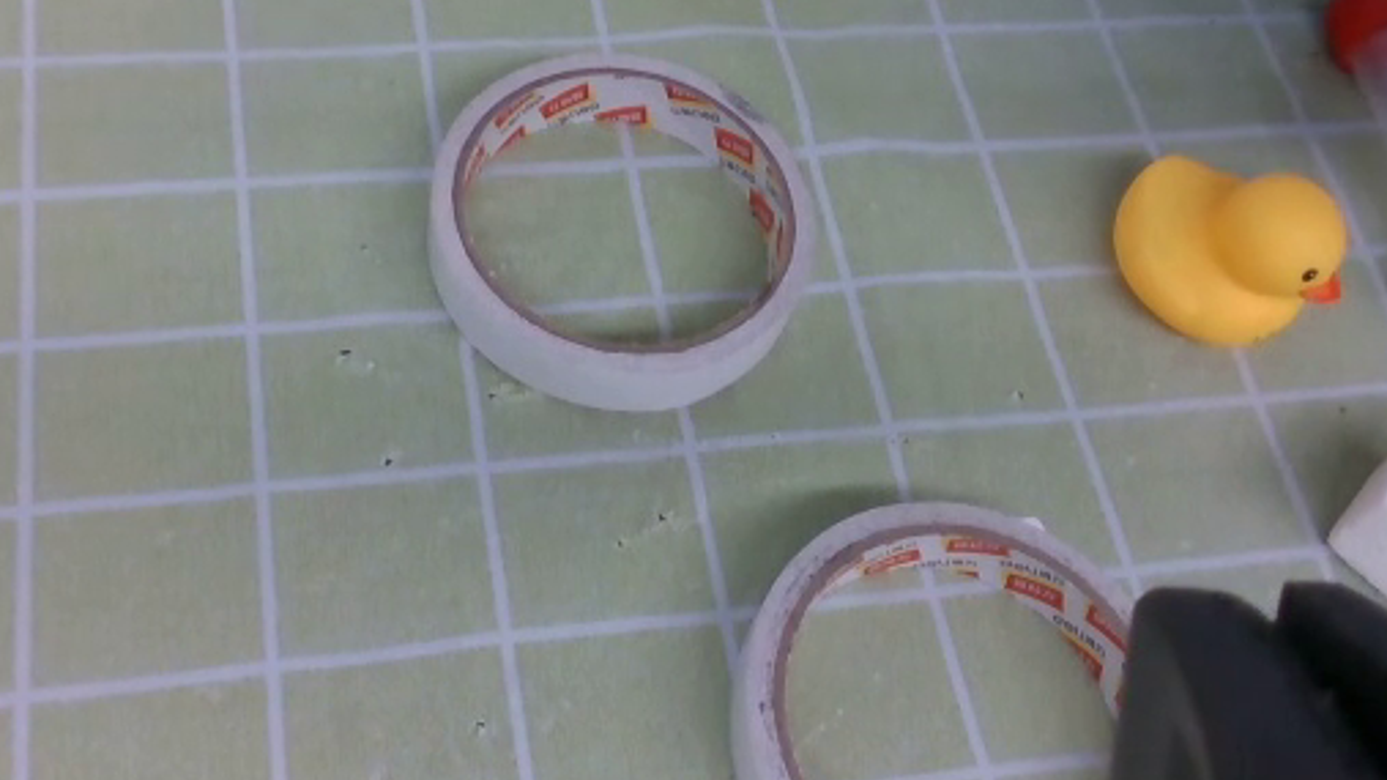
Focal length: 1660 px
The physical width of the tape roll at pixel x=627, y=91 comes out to 9.7 centimetres.
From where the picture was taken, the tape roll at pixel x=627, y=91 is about 44.7 centimetres away.
